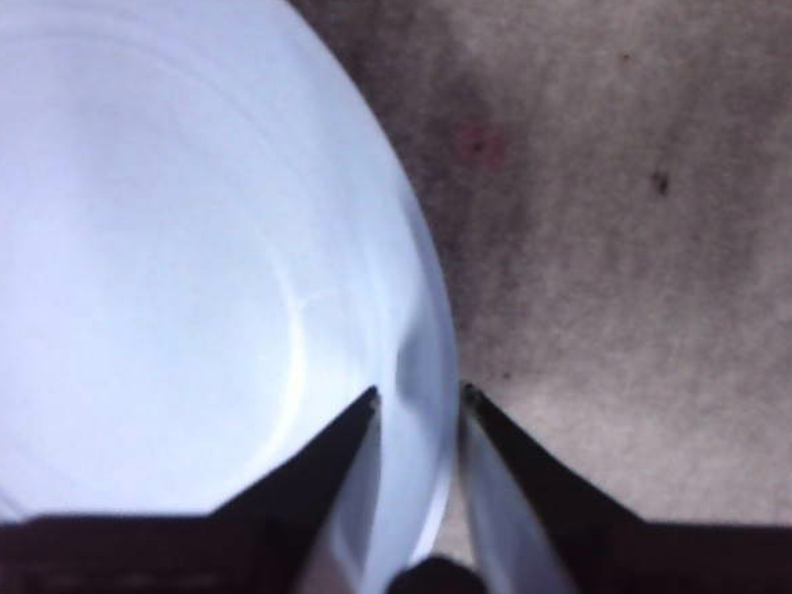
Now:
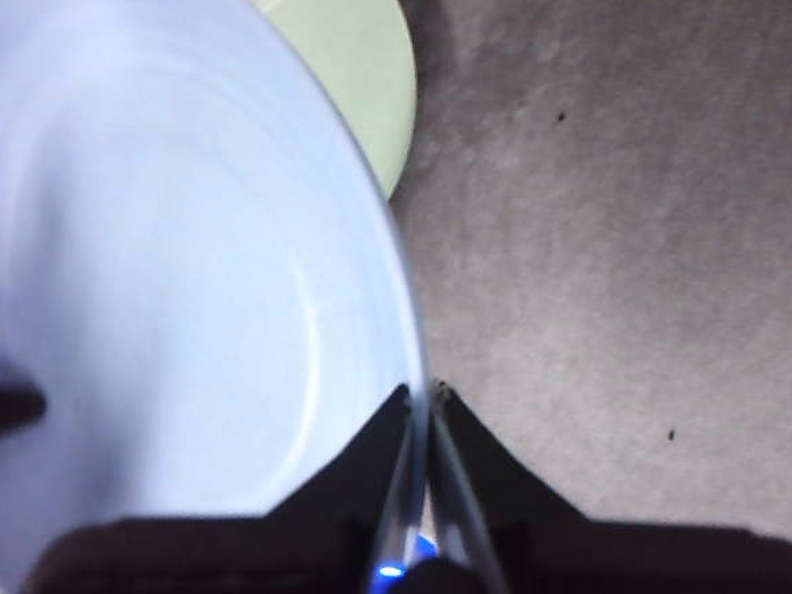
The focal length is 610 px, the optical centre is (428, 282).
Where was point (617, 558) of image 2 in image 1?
on the gripper
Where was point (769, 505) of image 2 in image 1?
out of view
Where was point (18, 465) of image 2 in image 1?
out of view
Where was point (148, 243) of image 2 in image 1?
out of view
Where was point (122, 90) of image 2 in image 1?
out of view
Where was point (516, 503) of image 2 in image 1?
on the gripper
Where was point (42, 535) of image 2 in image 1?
out of view
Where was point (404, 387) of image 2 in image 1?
on the gripper
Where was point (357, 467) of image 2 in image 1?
on the gripper
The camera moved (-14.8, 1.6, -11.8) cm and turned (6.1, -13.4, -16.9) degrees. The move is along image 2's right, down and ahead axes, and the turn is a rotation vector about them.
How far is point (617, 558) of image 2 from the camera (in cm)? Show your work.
In image 1: it moves with the camera, so can't triangulate
Depth: about 5.5 cm
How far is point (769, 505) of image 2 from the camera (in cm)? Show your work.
In image 1: out of view, so can't triangulate
Depth: about 27.9 cm
